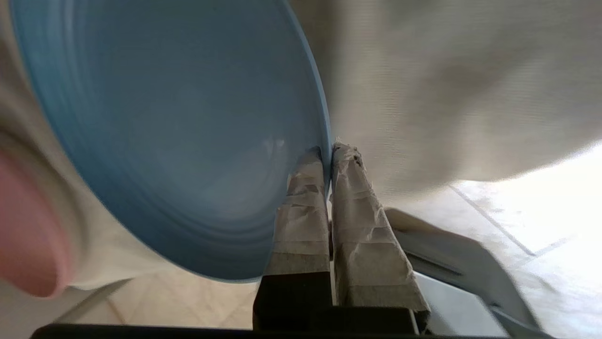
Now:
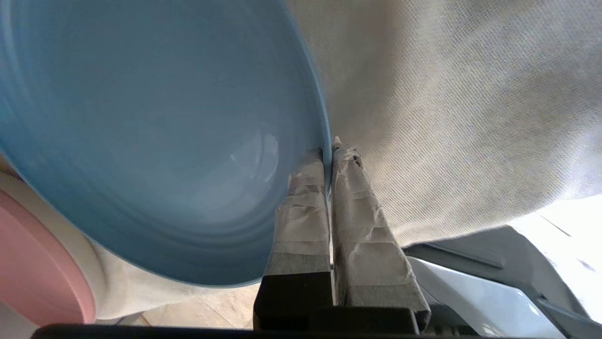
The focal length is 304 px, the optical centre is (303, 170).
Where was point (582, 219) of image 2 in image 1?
[544, 239]
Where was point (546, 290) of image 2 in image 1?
[501, 298]
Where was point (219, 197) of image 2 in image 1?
[197, 162]
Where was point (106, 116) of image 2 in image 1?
[106, 80]
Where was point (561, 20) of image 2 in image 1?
[452, 26]
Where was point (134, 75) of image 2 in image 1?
[135, 45]
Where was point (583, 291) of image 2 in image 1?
[542, 310]
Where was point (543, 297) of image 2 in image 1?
[497, 305]
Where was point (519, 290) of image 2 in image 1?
[476, 295]
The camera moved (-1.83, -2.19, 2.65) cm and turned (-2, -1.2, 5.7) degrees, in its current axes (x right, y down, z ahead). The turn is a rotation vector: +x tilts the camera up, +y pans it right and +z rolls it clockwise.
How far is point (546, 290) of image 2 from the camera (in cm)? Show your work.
In image 1: (501, 298)
Lens distortion: small
Without the rotation = (501, 298) rotated by (2, 1.2, -5.7) degrees = (519, 267)
Shift in x = 519 − 546 = -27 px
Pixels from centre = 519 − 303 = 216 px
Depth = (focal length × move right − pixels from centre × move ahead) / shift = (304 × (-1.83) − 216 × 2.65) / (-27) = (-556.32 − 572.4) / (-27) = -1128.72 / (-27) = 41.8 cm
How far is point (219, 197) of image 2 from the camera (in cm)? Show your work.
In image 1: (197, 162)
Lens distortion: small
Without the rotation = (197, 162) rotated by (2, 1.2, -5.7) degrees = (203, 162)
Shift in y = 162 − 197 = -35 px
Pixels from centre = 162 − 170 = -8 px
Depth = (focal length × move down − pixels from centre × move ahead) / shift = (304 × (-2.19) − (-8) × 2.65) / (-35) = (-665.76 − (-21.2)) / (-35) = -644.56 / (-35) = 18.4 cm
